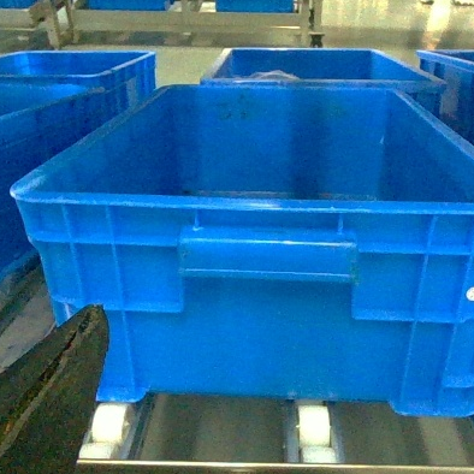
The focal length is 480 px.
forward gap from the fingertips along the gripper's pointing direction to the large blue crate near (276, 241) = 15.0 cm
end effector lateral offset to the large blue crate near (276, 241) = left by 0.2 cm
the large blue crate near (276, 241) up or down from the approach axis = down
